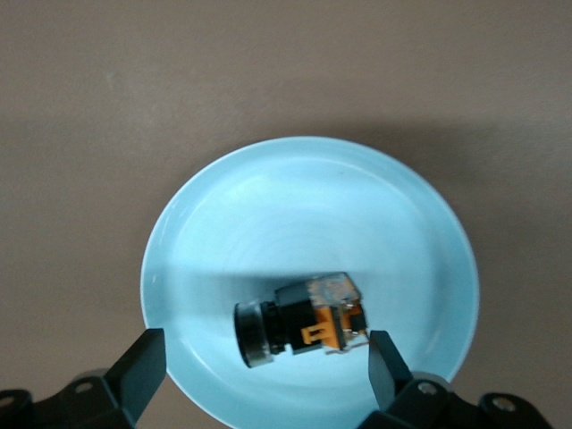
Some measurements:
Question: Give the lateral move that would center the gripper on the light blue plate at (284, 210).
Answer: 0.8 centimeters right, roughly.

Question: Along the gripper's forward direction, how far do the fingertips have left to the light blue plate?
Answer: Around 3.4 centimeters forward.

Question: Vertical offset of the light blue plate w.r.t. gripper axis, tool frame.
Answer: Move 6.4 centimeters up.

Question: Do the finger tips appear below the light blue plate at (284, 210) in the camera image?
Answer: Yes.

